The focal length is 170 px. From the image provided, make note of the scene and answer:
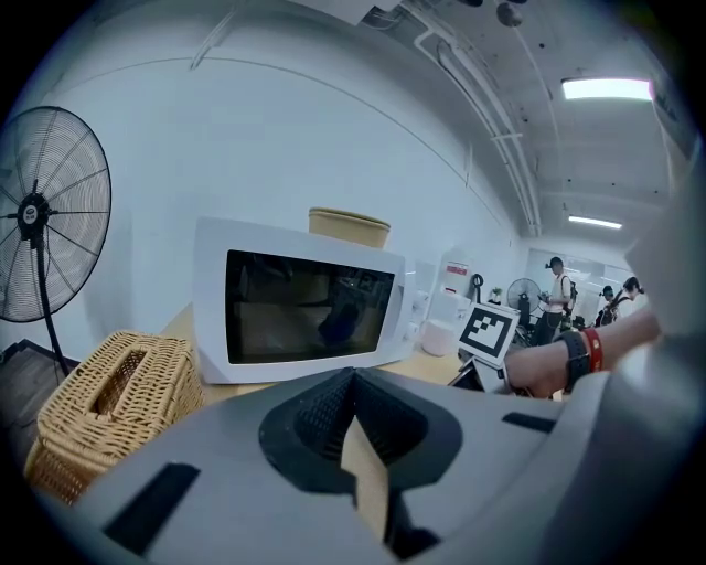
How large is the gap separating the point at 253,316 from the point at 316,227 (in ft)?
0.63

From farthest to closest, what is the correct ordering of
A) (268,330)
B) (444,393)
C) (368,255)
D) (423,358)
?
1. (423,358)
2. (368,255)
3. (268,330)
4. (444,393)

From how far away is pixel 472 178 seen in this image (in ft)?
5.56

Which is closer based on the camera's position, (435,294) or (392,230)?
(392,230)

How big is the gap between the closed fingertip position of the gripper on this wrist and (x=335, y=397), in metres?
0.04

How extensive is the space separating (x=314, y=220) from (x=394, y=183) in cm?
115.2

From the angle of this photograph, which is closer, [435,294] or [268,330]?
[268,330]

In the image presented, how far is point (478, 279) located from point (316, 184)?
2330 millimetres

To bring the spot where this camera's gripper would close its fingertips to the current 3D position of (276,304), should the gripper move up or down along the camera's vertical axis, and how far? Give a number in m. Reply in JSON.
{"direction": "up", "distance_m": 0.026}

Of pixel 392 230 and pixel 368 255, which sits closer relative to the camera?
pixel 368 255

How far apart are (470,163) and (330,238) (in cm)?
259.5

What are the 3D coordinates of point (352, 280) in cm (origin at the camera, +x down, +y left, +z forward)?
(-0.5, 0.0, 26.5)

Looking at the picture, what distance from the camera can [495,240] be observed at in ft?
7.57

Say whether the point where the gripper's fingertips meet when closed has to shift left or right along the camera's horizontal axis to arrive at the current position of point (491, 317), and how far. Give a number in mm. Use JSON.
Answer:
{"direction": "right", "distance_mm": 160}

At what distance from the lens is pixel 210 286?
171 mm

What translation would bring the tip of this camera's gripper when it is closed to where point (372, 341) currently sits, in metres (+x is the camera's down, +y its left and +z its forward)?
(0.062, -0.031, 0.212)

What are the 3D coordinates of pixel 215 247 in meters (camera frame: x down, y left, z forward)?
(-0.043, 0.164, 0.164)

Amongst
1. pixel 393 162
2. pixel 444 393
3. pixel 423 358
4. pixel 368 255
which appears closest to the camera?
pixel 444 393

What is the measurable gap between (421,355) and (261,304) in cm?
45.6

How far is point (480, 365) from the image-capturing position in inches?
5.93

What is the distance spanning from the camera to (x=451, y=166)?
1.46m

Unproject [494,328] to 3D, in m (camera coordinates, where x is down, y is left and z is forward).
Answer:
(0.052, -0.166, 0.158)

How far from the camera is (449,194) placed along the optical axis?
1.50m

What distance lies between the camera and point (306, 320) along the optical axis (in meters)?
0.25

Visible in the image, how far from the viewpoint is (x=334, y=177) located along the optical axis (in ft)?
3.11

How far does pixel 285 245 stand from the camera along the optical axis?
8.01 inches

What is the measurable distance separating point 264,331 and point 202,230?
0.16 metres
